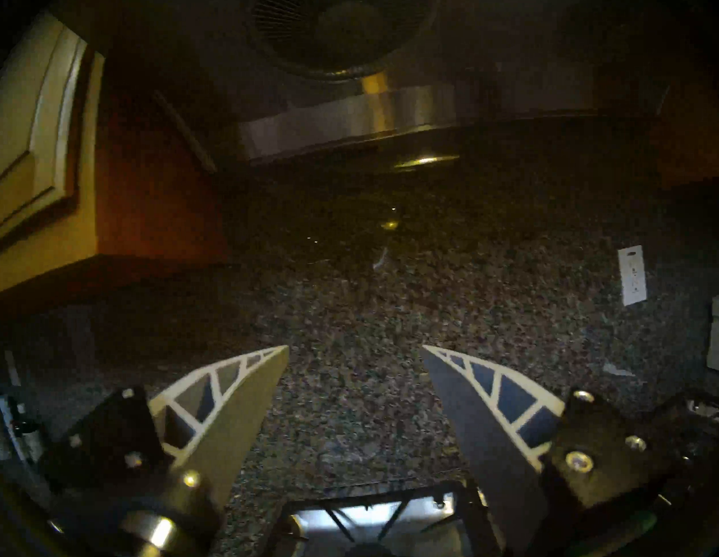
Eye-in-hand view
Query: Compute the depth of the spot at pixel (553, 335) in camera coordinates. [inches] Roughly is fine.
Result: 19
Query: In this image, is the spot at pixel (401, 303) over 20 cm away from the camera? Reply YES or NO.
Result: YES.
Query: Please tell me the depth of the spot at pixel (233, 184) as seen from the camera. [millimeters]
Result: 485
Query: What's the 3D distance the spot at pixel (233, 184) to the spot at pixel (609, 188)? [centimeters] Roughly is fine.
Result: 71
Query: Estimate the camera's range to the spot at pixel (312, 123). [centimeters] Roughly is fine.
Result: 41
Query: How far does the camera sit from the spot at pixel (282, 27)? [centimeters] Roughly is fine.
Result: 24
